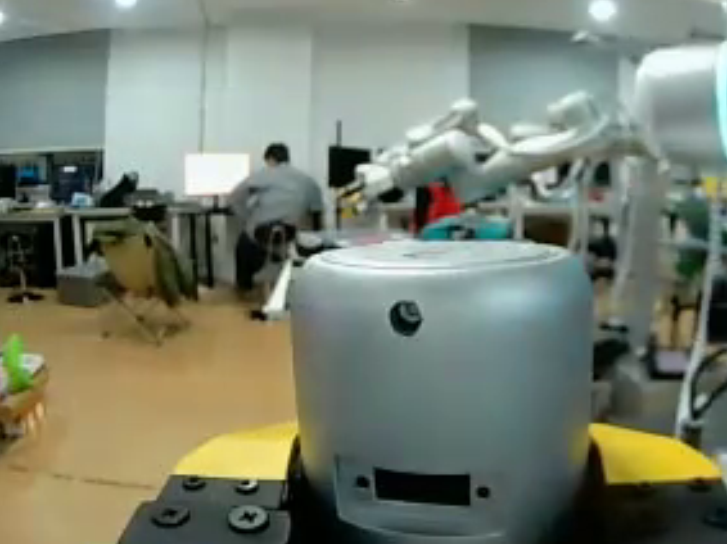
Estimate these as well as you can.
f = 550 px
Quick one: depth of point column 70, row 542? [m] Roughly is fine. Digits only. 1.4
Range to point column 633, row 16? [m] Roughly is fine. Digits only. 4.1
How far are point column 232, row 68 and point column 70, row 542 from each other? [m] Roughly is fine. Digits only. 4.1
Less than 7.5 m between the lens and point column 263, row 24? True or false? true
